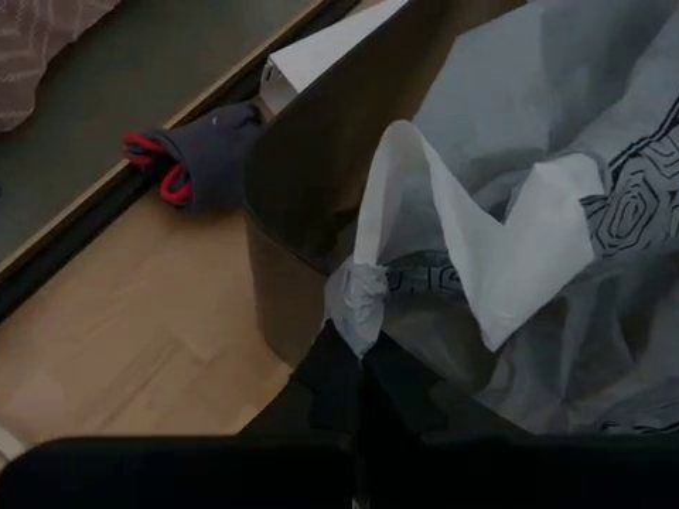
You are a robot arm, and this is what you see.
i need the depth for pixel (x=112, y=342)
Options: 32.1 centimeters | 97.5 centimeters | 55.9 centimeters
32.1 centimeters
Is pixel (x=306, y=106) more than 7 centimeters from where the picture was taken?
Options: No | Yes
Yes
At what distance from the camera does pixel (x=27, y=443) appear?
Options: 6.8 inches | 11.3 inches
11.3 inches
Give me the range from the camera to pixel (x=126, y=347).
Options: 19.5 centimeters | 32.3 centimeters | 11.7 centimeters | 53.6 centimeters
32.3 centimeters
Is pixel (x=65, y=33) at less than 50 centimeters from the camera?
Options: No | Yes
No
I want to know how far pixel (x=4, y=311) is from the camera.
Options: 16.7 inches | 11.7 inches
11.7 inches
